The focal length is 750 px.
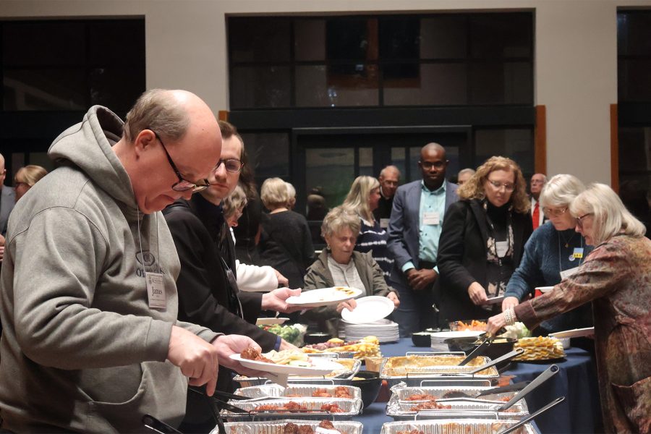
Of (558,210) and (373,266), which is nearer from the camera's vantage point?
(558,210)

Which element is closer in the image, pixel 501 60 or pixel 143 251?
pixel 143 251

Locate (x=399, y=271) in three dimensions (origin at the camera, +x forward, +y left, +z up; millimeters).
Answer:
(5113, -503, -371)

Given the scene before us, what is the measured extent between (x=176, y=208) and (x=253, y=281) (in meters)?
1.00

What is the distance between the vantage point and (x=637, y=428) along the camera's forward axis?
9.33 feet

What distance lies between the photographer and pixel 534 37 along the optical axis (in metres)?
7.70

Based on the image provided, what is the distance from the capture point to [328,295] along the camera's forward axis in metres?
2.93

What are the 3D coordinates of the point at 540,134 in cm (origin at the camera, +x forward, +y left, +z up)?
(763, -218, 84)

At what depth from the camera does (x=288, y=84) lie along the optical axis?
26.1 feet

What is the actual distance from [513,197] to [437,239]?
836mm

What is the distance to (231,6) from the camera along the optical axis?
770cm

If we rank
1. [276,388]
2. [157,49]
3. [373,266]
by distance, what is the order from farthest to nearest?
1. [157,49]
2. [373,266]
3. [276,388]

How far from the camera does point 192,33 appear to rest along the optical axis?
7727 millimetres

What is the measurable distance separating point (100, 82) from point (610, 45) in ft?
17.5

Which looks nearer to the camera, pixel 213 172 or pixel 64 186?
pixel 64 186

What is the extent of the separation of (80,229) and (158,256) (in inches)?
10.8

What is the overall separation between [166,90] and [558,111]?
22.1 feet

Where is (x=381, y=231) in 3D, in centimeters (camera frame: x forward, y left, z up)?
(530, -39, -10)

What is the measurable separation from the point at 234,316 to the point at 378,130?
5.79 meters

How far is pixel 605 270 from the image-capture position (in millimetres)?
2939

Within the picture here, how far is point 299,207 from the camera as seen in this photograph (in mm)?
7934

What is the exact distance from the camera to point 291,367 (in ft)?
5.14

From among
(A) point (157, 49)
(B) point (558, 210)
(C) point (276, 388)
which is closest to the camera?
(C) point (276, 388)
